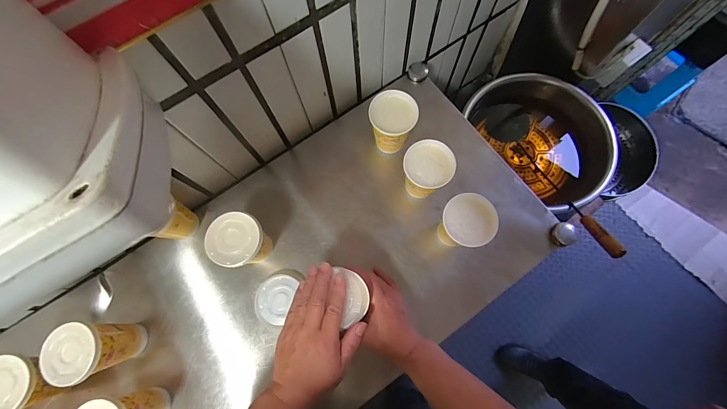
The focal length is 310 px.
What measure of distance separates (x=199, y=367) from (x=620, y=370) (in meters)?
1.384

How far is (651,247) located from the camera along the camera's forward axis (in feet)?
4.088

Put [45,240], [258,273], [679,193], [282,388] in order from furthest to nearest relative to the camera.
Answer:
1. [679,193]
2. [258,273]
3. [282,388]
4. [45,240]

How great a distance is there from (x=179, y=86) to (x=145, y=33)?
0.075 m

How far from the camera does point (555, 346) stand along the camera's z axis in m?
1.151

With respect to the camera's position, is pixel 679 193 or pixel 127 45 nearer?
pixel 127 45

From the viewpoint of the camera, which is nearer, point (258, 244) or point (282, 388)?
point (282, 388)

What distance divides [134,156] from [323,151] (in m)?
0.461

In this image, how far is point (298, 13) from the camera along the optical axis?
0.384 m

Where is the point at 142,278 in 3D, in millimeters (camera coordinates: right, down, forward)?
(-383, 128, 536)

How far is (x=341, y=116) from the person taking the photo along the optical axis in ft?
2.045

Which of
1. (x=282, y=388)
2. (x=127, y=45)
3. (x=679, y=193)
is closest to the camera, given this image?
(x=127, y=45)

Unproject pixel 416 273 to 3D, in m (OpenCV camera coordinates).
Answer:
(0.090, 0.118, 0.524)

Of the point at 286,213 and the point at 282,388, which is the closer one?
the point at 282,388

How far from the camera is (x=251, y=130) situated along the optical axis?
518 millimetres

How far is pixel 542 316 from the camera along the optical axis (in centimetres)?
117.8

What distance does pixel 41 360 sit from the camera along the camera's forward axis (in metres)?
0.409

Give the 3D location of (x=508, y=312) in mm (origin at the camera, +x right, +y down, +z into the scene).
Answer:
(555, 412, 1184)

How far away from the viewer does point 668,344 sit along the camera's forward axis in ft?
3.749

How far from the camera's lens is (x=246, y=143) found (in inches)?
20.85

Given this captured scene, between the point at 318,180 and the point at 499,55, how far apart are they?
2.145 ft

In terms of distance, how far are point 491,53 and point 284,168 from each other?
0.669 metres

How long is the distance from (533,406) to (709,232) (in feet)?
3.197
